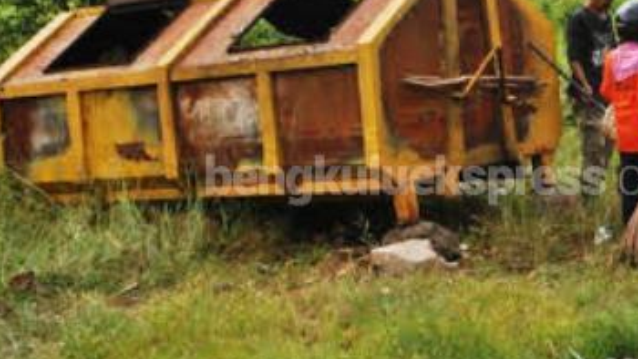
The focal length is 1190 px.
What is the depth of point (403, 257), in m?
6.301
